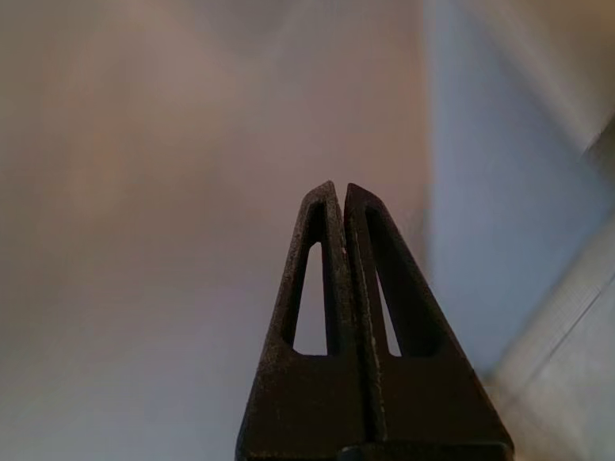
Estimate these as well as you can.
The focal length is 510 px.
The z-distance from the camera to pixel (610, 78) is 36.7 inches.
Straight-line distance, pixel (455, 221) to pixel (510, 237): 6.4 inches.
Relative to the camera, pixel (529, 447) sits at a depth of 40.7 inches.
